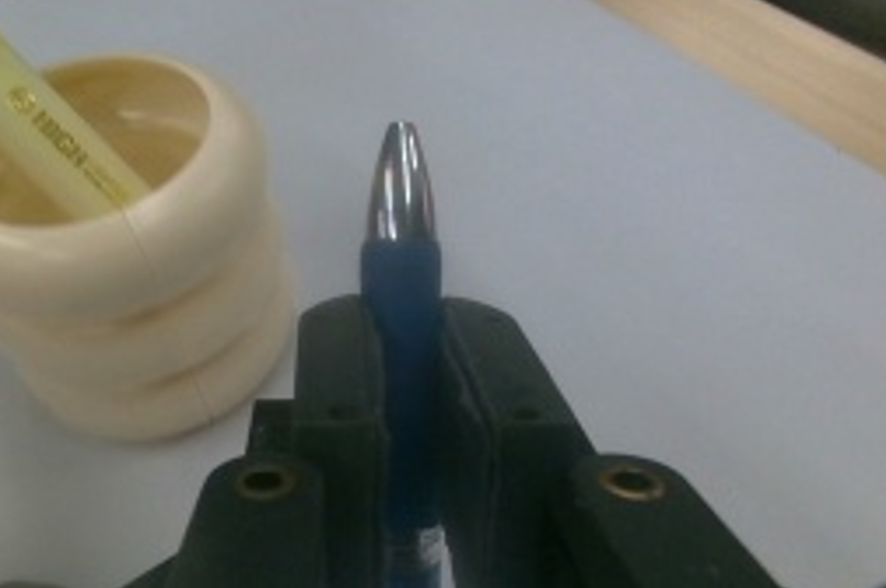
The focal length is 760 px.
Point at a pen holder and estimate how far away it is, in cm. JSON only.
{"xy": [134, 299], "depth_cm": 20.8}
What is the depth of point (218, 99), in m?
0.227
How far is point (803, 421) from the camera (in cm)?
24.9
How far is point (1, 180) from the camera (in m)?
0.247
